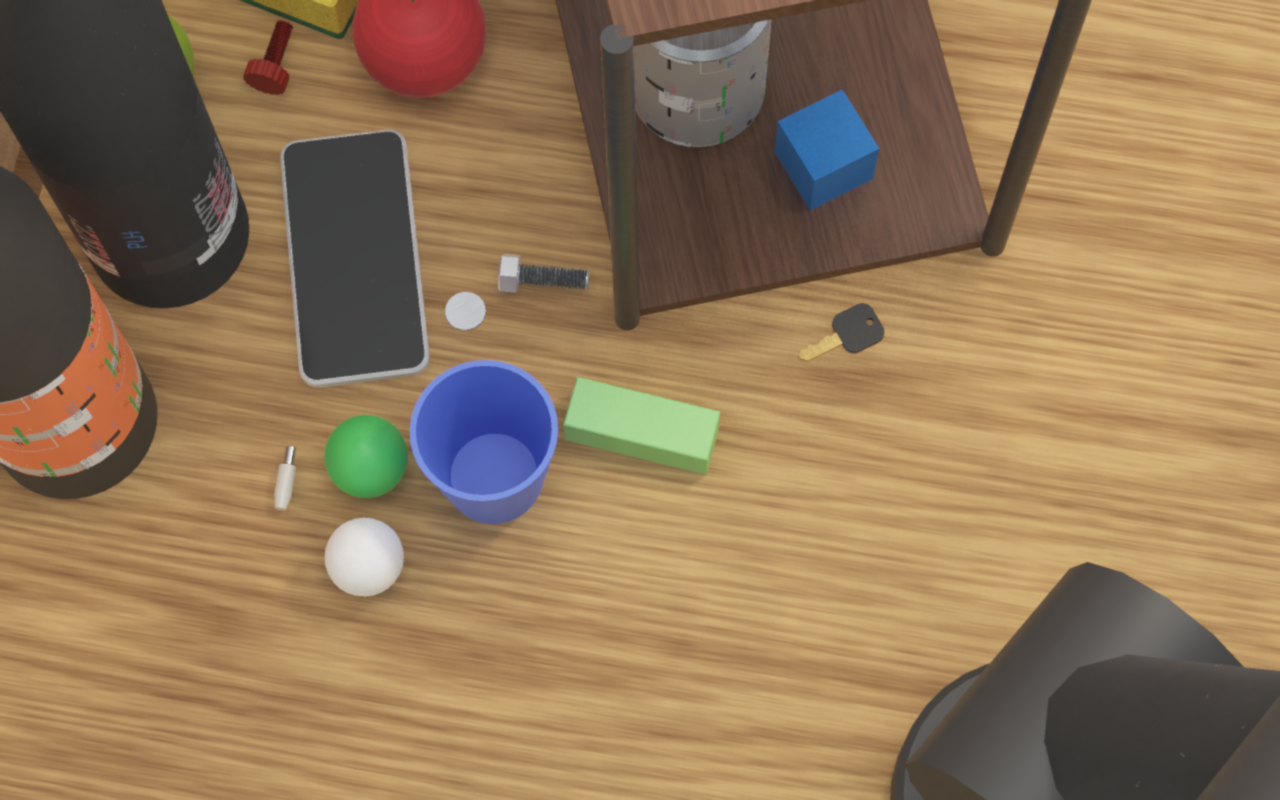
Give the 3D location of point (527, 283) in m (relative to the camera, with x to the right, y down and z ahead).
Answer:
(-0.060, -0.062, 1.281)

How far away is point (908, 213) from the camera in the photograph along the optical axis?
1.292 meters

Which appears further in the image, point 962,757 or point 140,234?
point 140,234

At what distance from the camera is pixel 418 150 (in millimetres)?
1317

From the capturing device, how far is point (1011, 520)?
1246mm

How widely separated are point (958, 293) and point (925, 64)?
13.2 centimetres

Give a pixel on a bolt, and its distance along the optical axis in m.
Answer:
(537, 275), 1.277 m

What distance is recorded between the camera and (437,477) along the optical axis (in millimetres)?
1199

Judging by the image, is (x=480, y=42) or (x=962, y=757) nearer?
(x=962, y=757)

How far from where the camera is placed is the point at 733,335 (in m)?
1.280

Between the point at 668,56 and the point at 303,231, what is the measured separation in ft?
0.748

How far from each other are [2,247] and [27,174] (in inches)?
44.84

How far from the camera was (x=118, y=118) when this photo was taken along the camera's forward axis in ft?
3.547

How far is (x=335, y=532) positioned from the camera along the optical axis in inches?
47.85

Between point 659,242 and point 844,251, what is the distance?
99 millimetres

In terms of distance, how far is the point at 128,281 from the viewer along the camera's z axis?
1.255 meters

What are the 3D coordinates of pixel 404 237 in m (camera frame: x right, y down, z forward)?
(-0.126, -0.087, 1.291)

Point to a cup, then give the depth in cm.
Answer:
[485, 438], 125.9 cm

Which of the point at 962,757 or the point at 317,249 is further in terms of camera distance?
the point at 317,249
